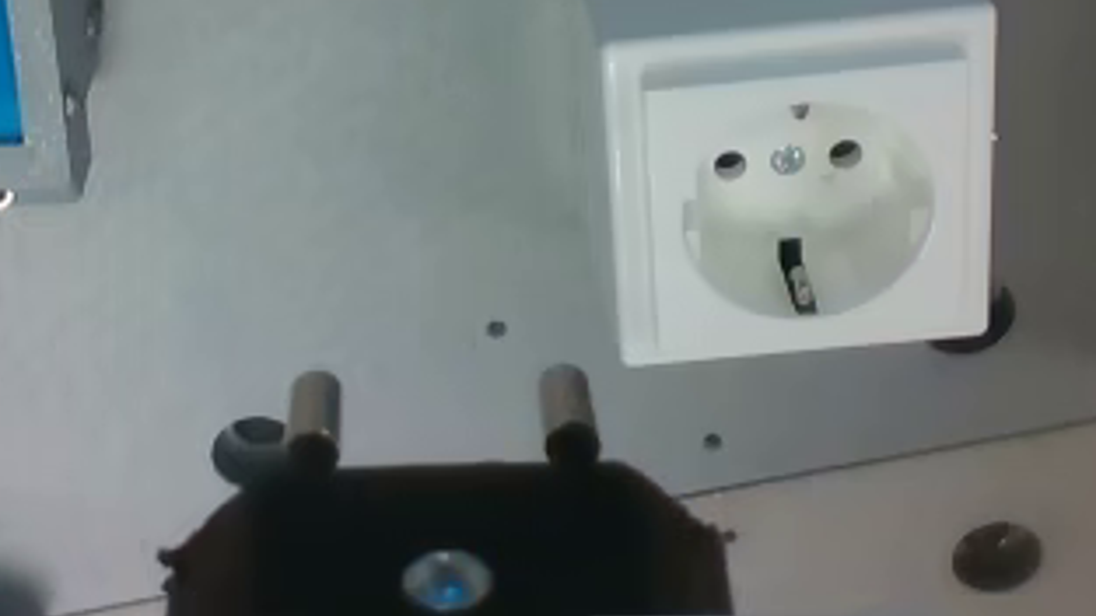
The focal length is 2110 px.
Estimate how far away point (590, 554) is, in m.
0.116
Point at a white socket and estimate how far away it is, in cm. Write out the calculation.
Position in the image: (793, 57)
Opposite edges: (600, 148), (987, 112)
Apparent size = sqrt((987 - 600)^2 + (148 - 112)^2) = 389 px
Physical size ≈ 6.1 cm
Distance from the camera = focal length * physical size / apparent size = 2110 * 6.1 / 389 = 33.1 cm
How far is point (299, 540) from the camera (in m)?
0.118
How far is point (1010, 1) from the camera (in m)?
0.377
